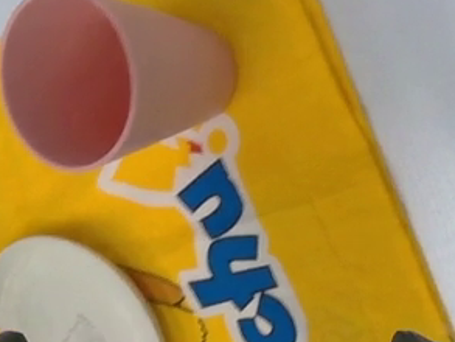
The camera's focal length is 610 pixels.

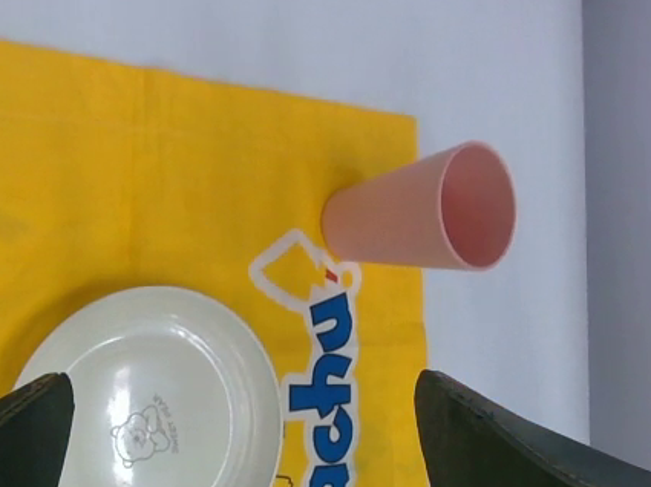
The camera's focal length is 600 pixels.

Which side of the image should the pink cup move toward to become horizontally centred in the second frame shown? left
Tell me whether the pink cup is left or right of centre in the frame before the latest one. left
